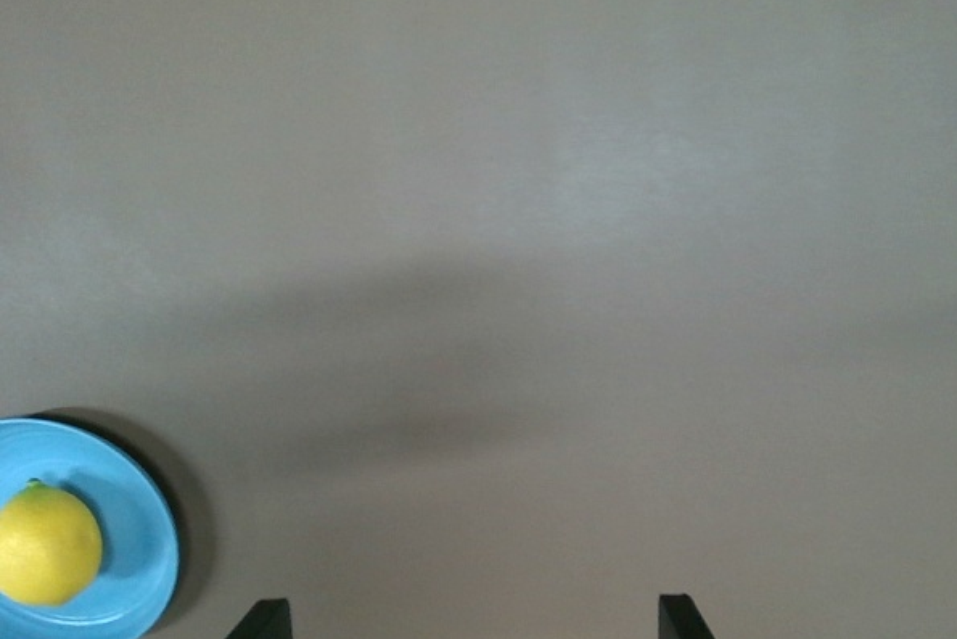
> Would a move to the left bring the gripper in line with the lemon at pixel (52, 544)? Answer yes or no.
yes
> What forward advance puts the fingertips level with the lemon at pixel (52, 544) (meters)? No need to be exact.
0.27 m
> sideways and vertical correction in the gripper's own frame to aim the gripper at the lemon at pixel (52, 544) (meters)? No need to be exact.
0.32 m left, 0.09 m down
